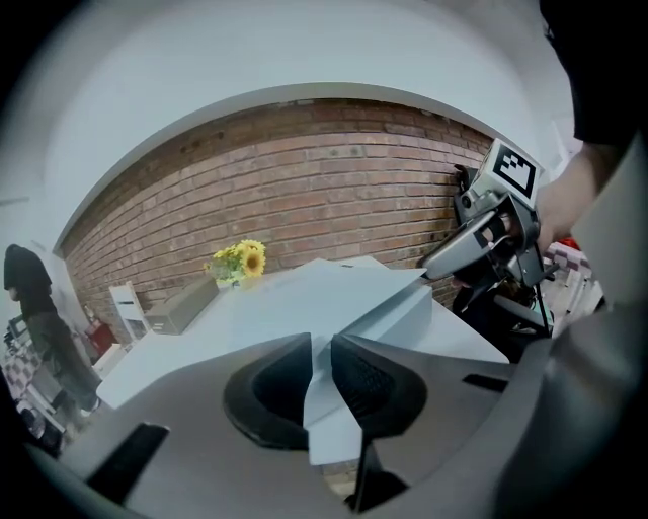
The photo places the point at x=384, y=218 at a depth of 25.3 inches.
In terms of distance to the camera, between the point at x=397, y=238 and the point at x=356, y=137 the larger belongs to the point at x=397, y=238.
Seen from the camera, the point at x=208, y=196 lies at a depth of 20.8 inches.
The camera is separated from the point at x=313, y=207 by 23.6 inches.
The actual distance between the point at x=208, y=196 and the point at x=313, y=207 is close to 17.8 inches.
